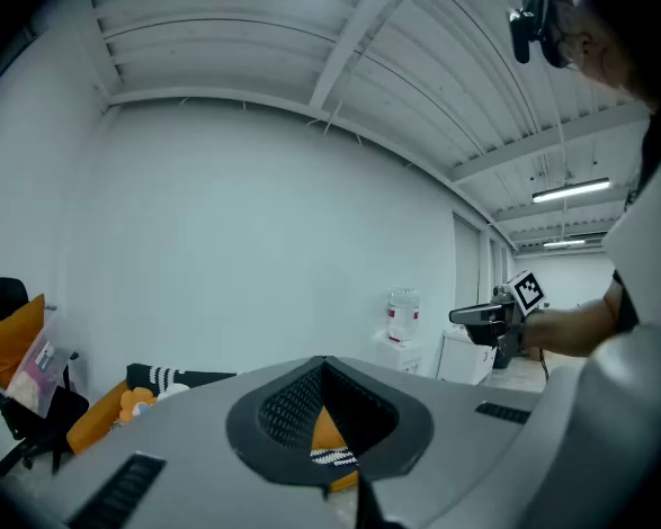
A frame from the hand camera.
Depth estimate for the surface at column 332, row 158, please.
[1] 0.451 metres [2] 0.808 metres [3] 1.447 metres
3
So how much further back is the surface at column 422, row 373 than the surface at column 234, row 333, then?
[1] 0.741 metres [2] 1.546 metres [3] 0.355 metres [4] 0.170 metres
1
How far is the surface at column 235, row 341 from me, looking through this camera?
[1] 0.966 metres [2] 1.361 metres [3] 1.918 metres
1
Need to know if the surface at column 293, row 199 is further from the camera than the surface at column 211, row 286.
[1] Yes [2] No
1
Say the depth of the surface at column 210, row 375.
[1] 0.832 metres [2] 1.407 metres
1
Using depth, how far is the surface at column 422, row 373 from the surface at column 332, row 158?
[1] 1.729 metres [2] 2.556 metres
2
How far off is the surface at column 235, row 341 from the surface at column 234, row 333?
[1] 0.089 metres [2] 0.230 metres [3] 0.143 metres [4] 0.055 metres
4
